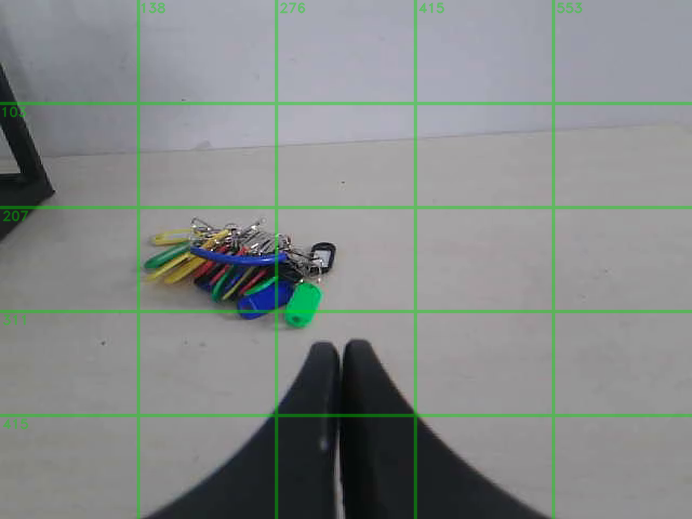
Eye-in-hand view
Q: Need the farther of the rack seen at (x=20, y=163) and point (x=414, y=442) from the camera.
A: The rack seen at (x=20, y=163).
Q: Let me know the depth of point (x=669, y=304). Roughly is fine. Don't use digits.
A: Thirty-nine centimetres.
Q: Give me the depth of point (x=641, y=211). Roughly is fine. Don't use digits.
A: Fifty centimetres.
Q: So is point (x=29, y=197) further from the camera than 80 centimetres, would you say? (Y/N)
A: N.
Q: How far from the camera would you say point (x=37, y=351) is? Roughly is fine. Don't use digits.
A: Forty centimetres.
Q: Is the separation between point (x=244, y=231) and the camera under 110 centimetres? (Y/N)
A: Y.
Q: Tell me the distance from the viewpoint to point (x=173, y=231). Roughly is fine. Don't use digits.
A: Fifty-three centimetres.
